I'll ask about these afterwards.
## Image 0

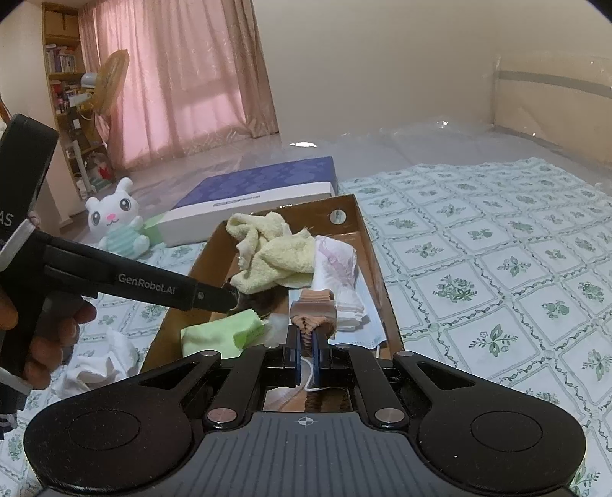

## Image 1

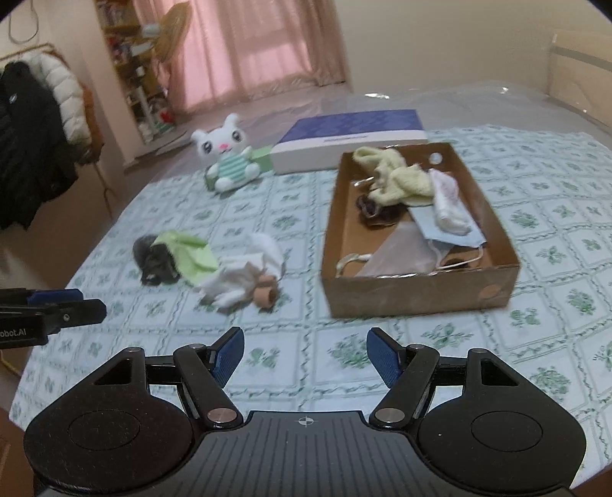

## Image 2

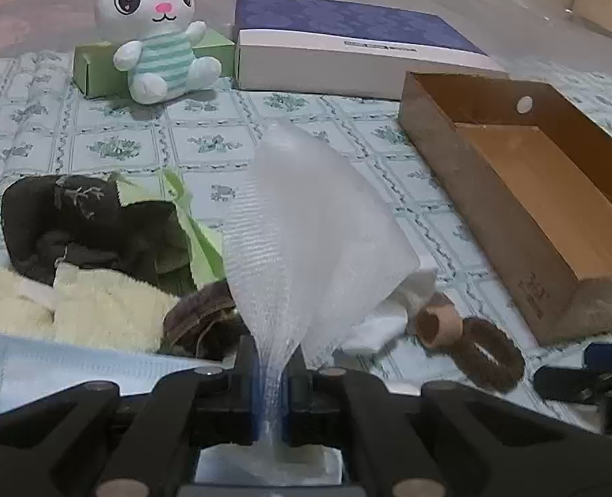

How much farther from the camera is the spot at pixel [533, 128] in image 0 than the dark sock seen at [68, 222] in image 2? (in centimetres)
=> 64.6 centimetres
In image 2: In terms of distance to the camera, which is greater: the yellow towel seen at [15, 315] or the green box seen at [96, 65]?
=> The green box
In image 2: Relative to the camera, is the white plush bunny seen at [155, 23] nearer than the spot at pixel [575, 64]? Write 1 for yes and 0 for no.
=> 1
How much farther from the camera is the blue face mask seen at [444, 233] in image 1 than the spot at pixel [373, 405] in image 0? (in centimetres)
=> 29.5 centimetres
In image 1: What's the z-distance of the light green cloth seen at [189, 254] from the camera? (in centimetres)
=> 43.3 centimetres
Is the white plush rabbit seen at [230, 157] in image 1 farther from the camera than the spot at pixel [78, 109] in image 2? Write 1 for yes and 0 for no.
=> 1
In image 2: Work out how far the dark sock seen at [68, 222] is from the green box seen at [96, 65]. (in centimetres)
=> 30.4 centimetres
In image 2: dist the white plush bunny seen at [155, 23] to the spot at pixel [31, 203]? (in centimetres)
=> 28.6 centimetres
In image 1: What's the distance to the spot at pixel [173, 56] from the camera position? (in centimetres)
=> 138.2 centimetres
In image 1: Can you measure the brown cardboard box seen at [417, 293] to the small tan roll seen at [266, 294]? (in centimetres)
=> 17.5 centimetres
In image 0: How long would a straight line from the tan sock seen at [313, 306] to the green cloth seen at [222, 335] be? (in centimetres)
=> 16.9 centimetres
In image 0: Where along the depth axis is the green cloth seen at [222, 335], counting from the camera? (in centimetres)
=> 29.1 centimetres
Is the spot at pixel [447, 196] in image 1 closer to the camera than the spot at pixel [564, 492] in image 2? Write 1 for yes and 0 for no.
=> 0
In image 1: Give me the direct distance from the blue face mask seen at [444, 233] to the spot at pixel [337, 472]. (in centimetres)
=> 36.9 centimetres
